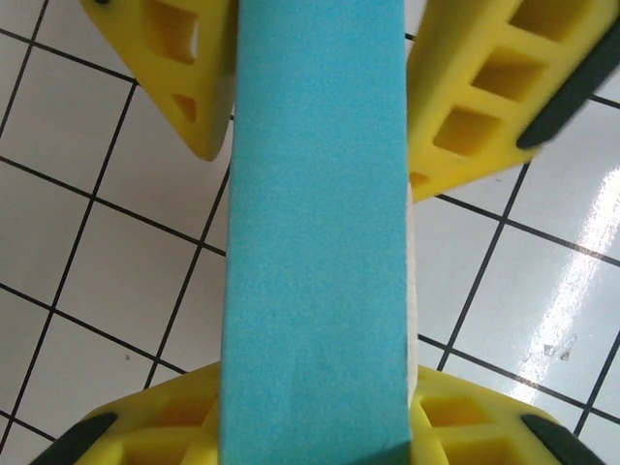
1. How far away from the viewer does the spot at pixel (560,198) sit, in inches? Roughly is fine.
It's 10 inches away.
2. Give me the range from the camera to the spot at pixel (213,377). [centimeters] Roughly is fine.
Maybe 8 centimeters.
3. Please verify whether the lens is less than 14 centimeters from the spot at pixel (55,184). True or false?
False.
